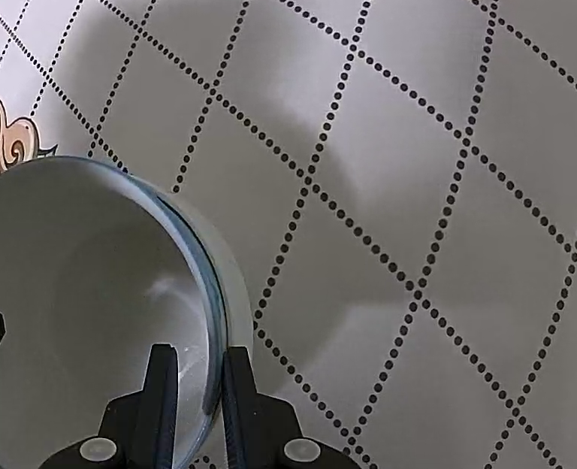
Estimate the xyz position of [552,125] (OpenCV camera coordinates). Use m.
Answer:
(0.108, -0.042, 0.162)

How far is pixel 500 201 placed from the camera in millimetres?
166

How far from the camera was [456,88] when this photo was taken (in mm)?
174

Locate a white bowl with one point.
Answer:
(228, 275)

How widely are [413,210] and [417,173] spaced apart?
0.046 feet

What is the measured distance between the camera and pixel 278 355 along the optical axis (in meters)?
0.184

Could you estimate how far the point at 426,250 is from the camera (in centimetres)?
17.3

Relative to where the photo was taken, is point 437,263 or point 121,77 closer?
point 437,263

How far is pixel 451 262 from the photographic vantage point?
0.170 metres

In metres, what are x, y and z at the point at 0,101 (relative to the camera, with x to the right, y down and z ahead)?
(-0.178, -0.086, 0.245)

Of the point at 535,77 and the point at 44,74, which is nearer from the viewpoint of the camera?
the point at 535,77

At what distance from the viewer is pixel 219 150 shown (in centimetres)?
19.9

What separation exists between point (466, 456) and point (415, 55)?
160 millimetres

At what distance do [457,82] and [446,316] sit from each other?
3.59 inches

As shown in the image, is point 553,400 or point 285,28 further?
point 285,28

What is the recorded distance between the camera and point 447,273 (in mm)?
170

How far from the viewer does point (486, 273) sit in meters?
0.165

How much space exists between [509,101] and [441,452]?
0.138m
